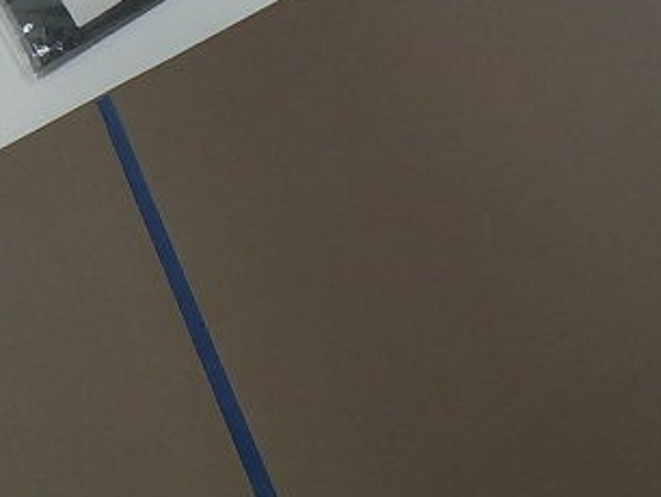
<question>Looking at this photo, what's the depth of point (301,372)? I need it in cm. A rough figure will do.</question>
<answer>54</answer>
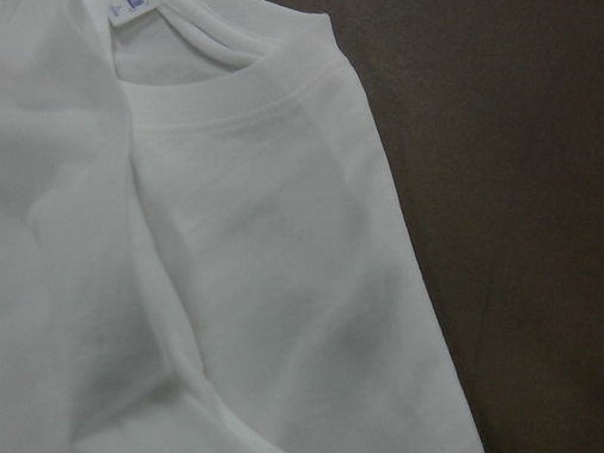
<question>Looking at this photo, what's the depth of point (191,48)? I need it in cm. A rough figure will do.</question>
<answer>24</answer>
